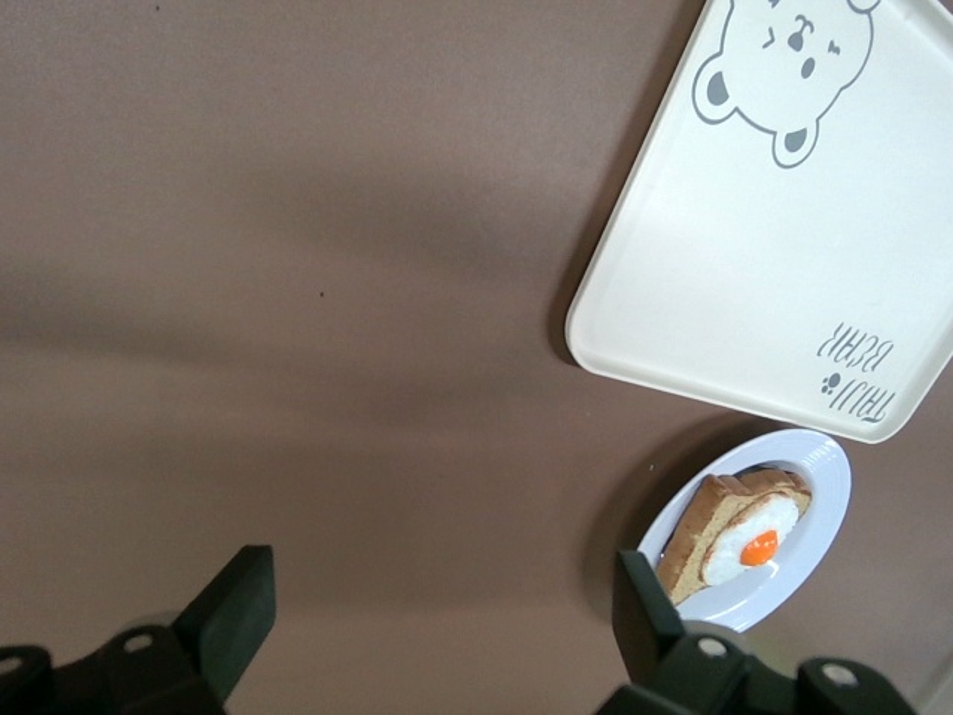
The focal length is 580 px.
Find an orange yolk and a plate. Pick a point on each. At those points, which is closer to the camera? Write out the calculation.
Orange yolk: at (755, 554), depth ≈ 43.2 cm
Plate: at (736, 604), depth ≈ 50.0 cm
Comparison: 43.2 < 50.0
Answer: orange yolk
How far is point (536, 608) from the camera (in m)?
0.442
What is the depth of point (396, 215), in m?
0.280
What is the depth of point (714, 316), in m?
0.382
